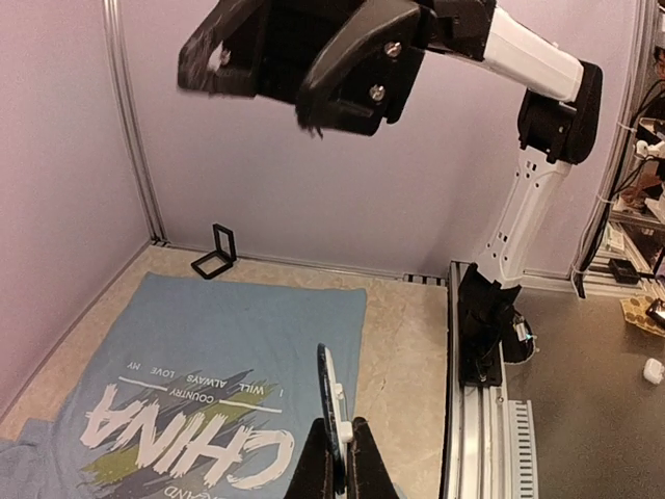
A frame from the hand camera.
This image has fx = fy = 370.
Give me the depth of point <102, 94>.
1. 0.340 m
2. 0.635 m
2
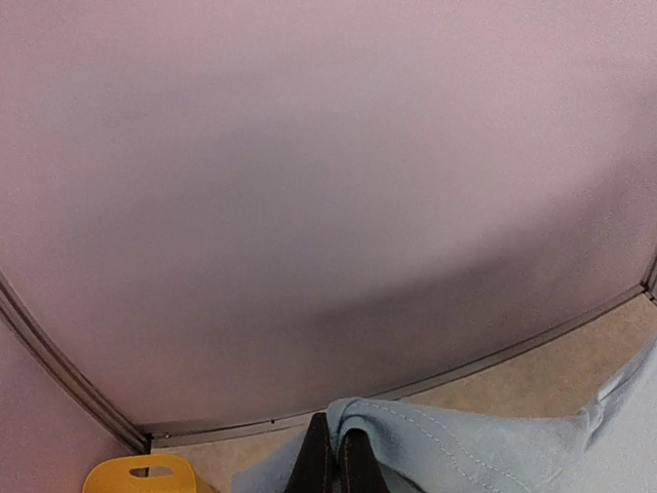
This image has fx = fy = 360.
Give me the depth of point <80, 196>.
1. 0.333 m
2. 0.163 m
1
